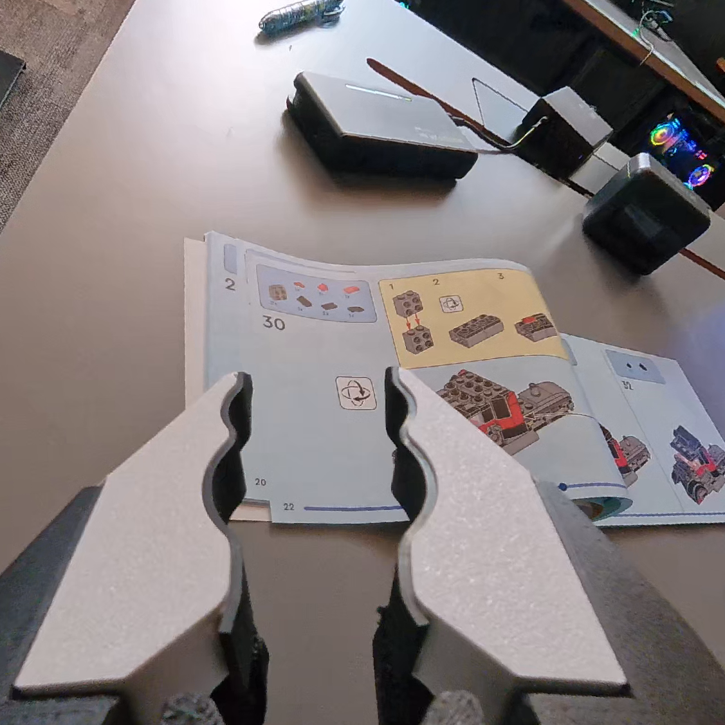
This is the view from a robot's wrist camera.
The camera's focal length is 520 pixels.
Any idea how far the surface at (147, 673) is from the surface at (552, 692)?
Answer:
4.9 cm
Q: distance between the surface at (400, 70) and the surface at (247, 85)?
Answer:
18.6 cm
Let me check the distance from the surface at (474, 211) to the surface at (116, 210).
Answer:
24.8 cm
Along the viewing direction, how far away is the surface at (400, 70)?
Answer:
46.7 cm
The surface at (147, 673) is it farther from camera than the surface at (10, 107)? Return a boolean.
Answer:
False
